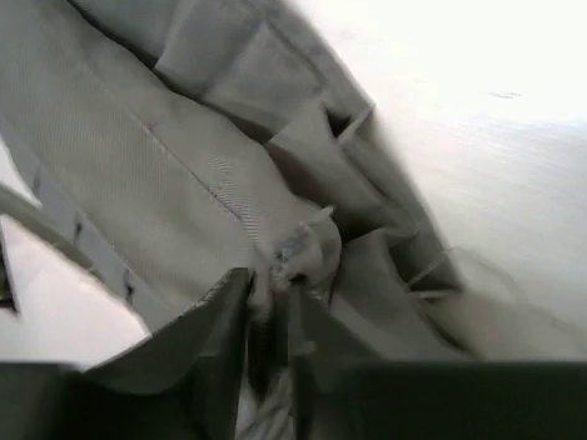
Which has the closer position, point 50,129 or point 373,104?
point 373,104

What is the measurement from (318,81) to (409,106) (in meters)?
0.04

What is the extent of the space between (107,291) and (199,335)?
292 millimetres

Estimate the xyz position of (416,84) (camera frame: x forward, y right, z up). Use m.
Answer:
(0.168, 0.042, 0.046)

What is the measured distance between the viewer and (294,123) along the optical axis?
7.50 inches

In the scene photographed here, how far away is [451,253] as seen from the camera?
0.588 feet

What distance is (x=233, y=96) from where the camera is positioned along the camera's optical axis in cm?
20.9

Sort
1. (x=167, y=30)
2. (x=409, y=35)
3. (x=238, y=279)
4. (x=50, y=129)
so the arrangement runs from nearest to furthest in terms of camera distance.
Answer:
(x=238, y=279)
(x=409, y=35)
(x=167, y=30)
(x=50, y=129)

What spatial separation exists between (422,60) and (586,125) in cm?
5.4

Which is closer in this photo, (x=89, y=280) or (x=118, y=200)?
(x=118, y=200)

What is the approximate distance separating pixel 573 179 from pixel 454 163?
3.7 centimetres

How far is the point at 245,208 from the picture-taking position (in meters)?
0.17

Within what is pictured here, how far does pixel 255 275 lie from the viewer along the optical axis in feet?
0.50

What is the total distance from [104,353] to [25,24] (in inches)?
10.15

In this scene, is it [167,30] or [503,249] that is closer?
[503,249]

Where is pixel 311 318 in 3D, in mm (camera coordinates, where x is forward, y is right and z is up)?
(102, 4, -21)

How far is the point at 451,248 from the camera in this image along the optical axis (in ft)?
0.59

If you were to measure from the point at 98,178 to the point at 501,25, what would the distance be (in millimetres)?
175

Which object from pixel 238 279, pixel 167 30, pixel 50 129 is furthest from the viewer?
pixel 50 129

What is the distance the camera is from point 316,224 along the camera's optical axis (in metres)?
0.16

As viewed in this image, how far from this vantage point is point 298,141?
0.19m

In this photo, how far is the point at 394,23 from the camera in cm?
16.6

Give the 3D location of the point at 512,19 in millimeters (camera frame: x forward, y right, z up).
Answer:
(143, 64, 59)
